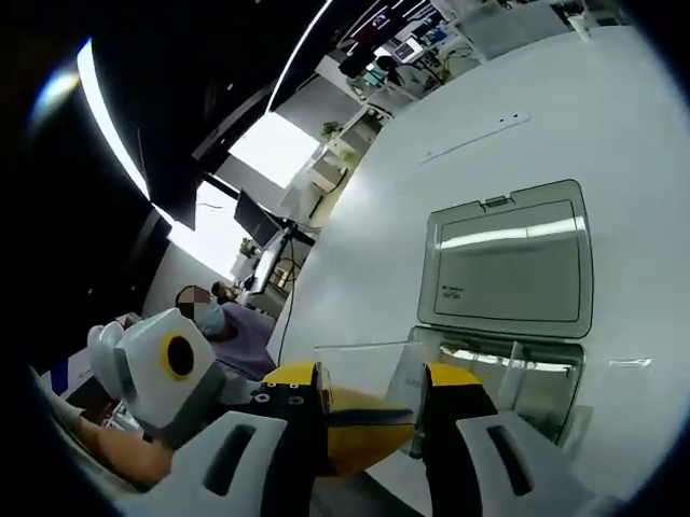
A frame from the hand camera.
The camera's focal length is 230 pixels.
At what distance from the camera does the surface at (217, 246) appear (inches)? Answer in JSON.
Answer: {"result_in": 131.1}
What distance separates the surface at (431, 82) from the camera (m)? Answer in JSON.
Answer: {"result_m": 1.434}
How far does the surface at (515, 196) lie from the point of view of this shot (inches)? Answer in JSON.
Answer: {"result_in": 6.2}
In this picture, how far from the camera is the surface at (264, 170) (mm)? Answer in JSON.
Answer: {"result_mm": 4077}
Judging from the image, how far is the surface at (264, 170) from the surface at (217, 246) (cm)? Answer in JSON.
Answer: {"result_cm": 184.0}
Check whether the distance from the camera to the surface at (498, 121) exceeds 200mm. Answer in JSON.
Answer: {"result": true}
